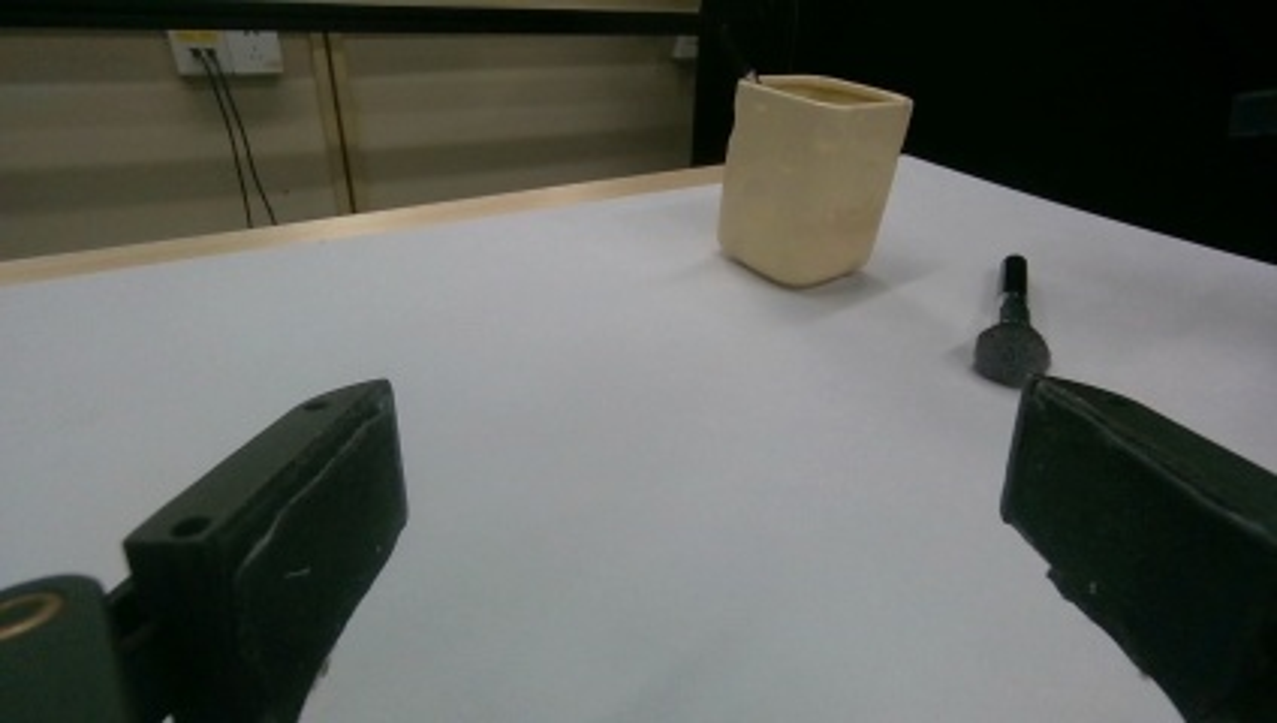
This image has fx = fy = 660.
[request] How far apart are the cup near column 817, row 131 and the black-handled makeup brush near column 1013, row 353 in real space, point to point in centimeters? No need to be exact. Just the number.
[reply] 15
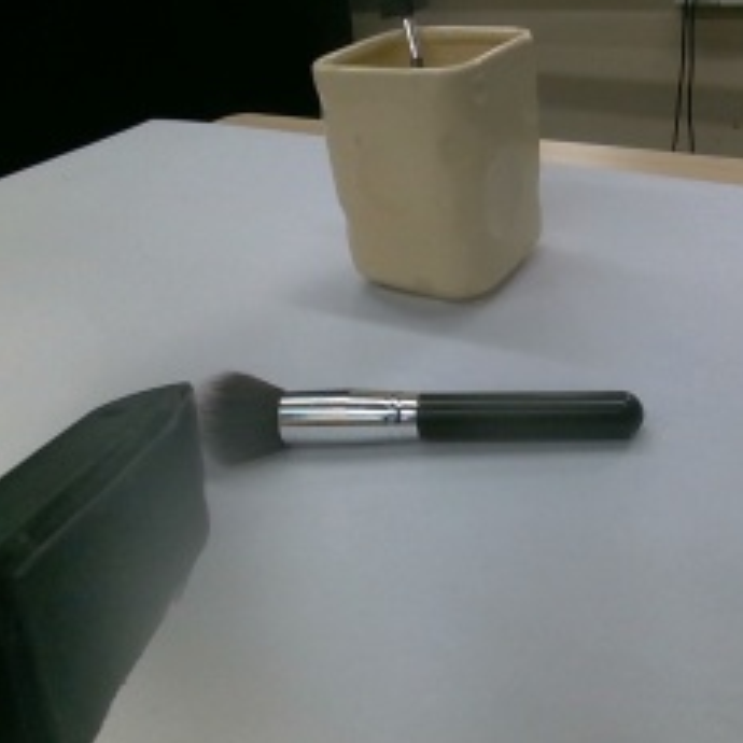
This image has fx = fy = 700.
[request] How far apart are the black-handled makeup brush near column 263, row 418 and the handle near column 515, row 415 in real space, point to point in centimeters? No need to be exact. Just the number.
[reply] 9
